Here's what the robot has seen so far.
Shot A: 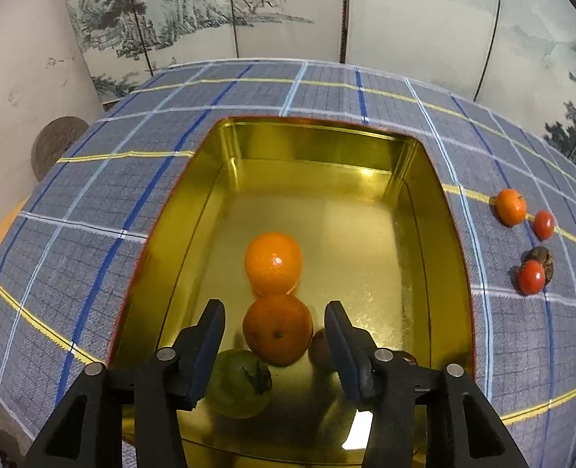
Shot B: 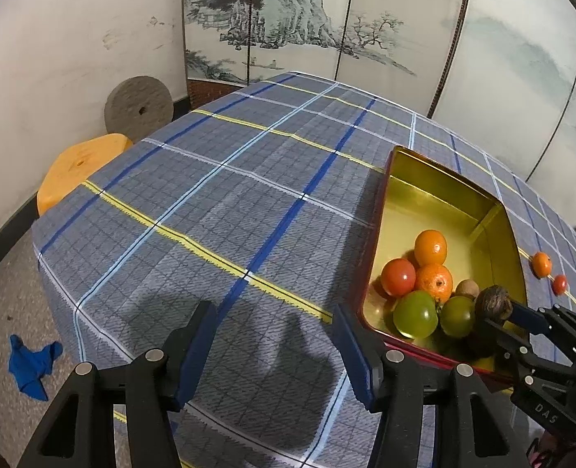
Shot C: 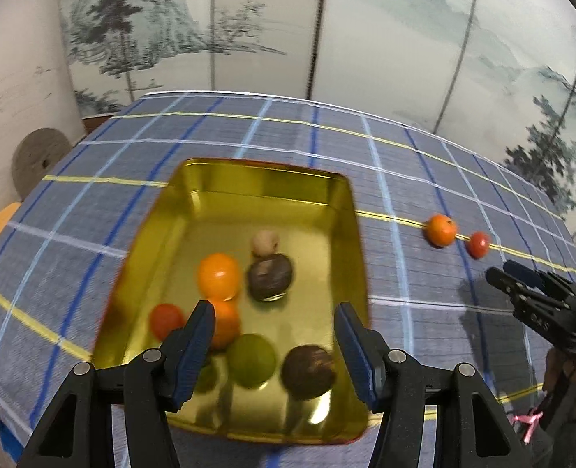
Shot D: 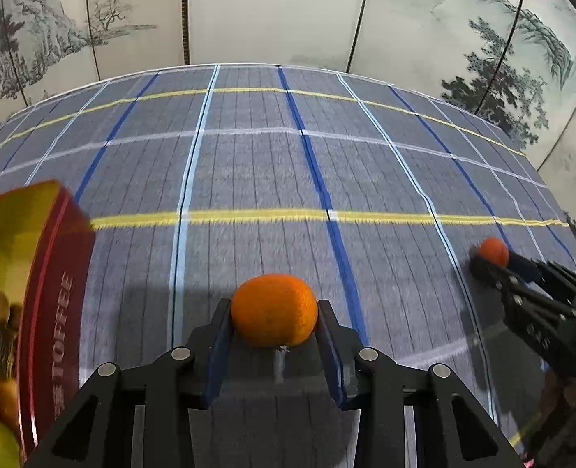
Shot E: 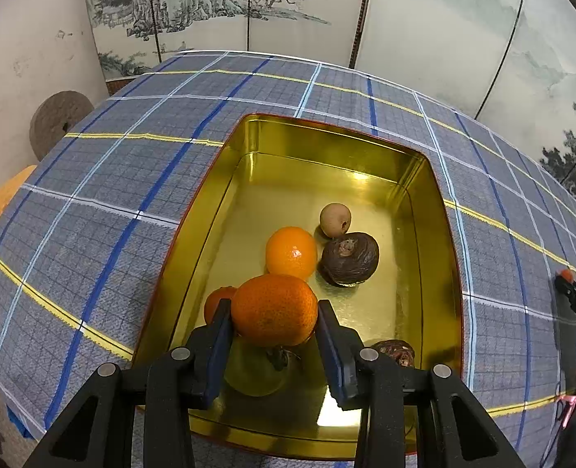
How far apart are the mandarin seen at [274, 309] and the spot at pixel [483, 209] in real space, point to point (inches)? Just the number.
11.9

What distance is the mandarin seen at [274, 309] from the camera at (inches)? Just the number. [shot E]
3.9

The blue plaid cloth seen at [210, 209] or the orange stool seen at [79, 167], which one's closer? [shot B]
blue plaid cloth

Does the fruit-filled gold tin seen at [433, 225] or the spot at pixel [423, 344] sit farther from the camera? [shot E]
fruit-filled gold tin seen at [433, 225]

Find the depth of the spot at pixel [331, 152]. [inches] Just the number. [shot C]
14.5

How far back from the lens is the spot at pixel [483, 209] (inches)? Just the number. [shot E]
9.8

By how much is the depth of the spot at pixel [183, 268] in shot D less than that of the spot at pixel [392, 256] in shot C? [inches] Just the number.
4.4

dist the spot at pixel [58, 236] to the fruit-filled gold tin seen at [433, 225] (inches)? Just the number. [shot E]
13.3

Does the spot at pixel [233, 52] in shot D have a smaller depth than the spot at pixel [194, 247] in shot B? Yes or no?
no

